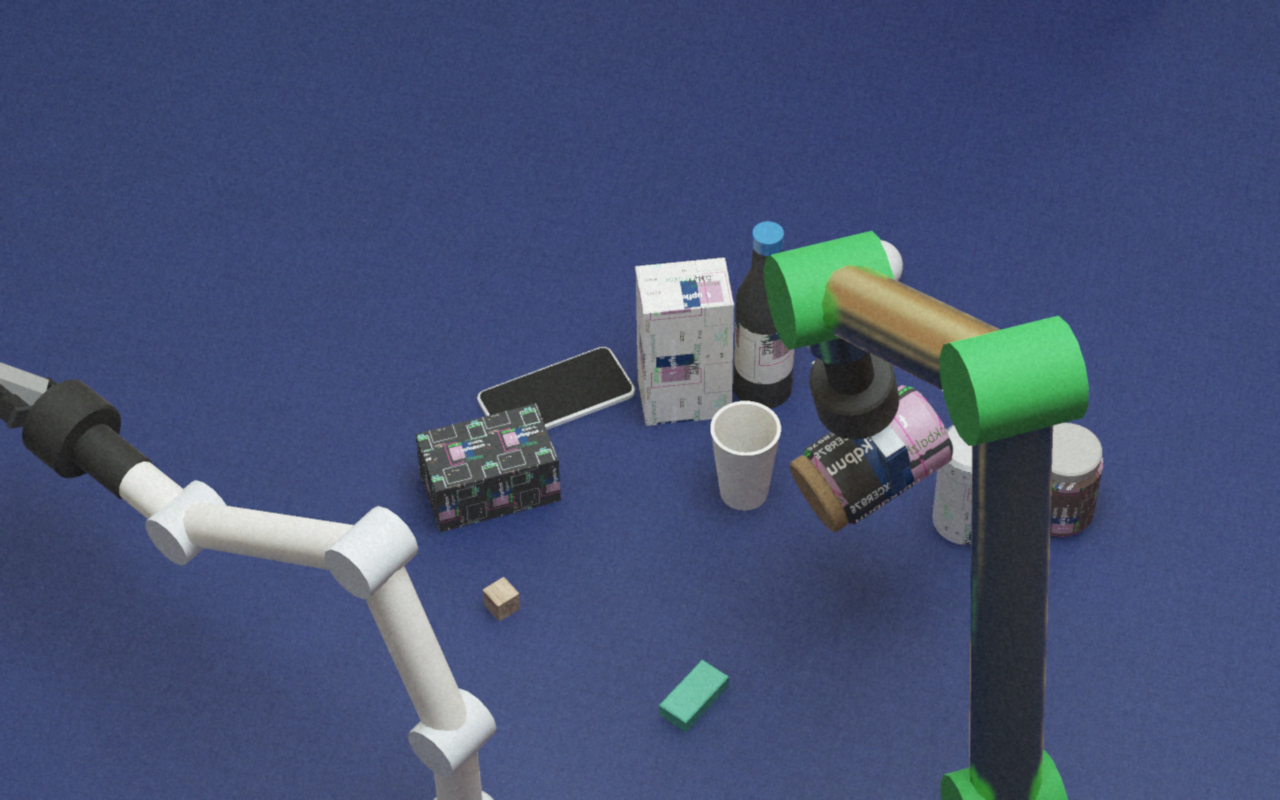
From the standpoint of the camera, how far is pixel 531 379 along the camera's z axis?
2.854m

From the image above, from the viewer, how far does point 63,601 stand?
8.821 feet

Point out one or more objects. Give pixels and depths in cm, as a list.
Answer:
- jar (1074, 478): 265.2 cm

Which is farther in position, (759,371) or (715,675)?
(759,371)

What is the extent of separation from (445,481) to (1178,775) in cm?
75.2

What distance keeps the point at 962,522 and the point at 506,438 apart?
45.5 cm

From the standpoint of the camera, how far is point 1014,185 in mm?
3038

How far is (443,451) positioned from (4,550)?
44.6 cm

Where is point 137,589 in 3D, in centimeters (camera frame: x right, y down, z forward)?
(-49.1, 18.5, 269.7)

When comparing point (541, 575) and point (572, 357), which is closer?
point (541, 575)

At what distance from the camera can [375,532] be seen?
2241mm

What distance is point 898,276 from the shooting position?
9.555 feet

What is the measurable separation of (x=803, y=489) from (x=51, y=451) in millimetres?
681

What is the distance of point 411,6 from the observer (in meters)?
3.240

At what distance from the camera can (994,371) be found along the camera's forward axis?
202.0cm

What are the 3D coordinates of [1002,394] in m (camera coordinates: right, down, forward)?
(0.265, -0.004, 2.019)

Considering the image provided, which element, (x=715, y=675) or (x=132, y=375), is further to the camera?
(x=132, y=375)

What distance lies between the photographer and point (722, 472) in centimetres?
271.2
